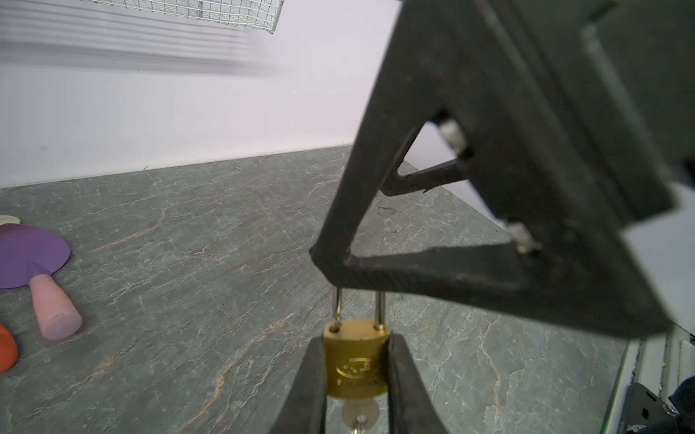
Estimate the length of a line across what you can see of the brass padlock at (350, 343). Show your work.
Actual span ≈ 2.2 cm
Edge pixels: (324, 342), (387, 345)
Span in the image = √((387 - 324)² + (345 - 342)²) = 63 px
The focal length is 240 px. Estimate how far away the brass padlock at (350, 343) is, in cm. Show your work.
Depth = focal length × actual span / span in the image = 240 × 2.2 / 63 = 8.4 cm
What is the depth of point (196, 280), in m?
0.329
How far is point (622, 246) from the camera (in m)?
0.036
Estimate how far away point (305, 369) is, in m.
0.076
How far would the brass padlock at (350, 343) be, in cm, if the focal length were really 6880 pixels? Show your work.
Depth = focal length × actual span / span in the image = 6880 × 2.2 / 63 = 240.3 cm
